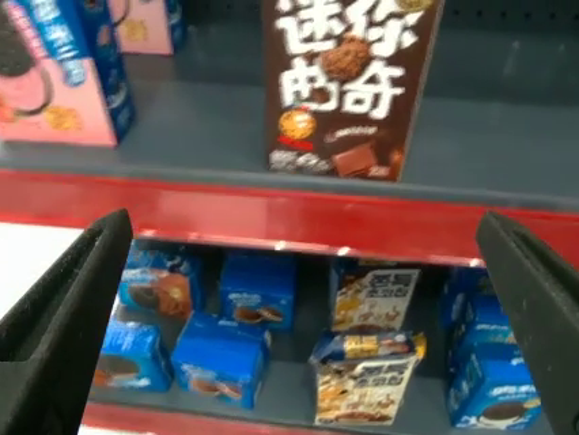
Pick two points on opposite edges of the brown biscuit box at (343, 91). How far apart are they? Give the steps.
Actual span ≈ 8.6 cm
Opposite edges: (268, 91), (422, 91)
Apparent span = 422 - 268 = 154 px
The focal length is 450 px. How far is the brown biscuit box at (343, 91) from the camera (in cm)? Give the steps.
Distance from the camera = focal length × actual span / apparent span = 450 × 8.6 / 154 = 25.1 cm
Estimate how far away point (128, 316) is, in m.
0.661
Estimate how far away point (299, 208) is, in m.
0.285
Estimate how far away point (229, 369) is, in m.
0.537
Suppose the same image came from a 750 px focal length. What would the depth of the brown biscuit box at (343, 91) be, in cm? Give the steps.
Distance from the camera = focal length × actual span / apparent span = 750 × 8.6 / 154 = 41.9 cm
